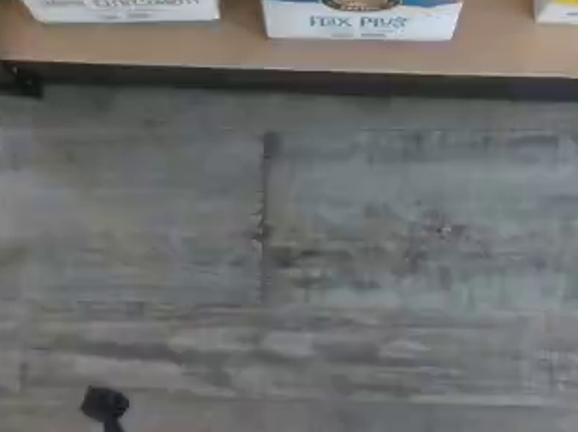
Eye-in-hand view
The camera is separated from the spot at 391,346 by 82.7 cm.
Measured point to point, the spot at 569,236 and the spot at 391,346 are 15.4 cm apart.
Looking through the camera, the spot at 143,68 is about 79.5 cm away.
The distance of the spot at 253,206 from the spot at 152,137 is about 9.3 cm.
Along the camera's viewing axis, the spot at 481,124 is 84.6 cm out.
